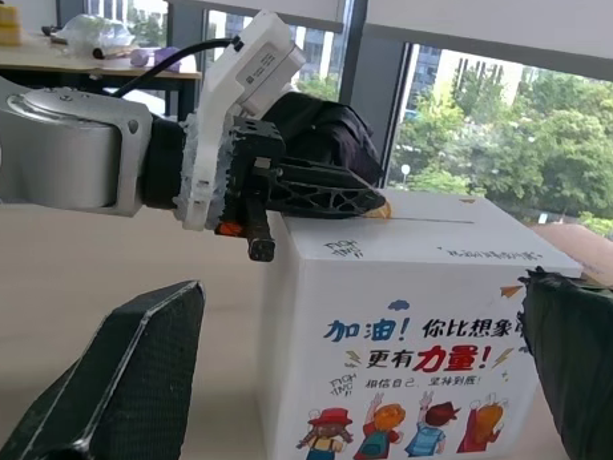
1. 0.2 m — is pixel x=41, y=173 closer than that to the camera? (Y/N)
N
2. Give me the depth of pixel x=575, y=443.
About 0.080 m
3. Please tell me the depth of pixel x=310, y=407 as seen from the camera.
About 0.303 m
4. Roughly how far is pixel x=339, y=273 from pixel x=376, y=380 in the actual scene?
About 0.080 m
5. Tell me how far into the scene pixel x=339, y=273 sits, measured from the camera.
About 0.267 m
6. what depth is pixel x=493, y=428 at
About 0.347 m
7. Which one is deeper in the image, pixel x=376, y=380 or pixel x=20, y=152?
Pixel x=376, y=380
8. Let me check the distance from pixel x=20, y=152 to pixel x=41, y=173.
About 0.013 m
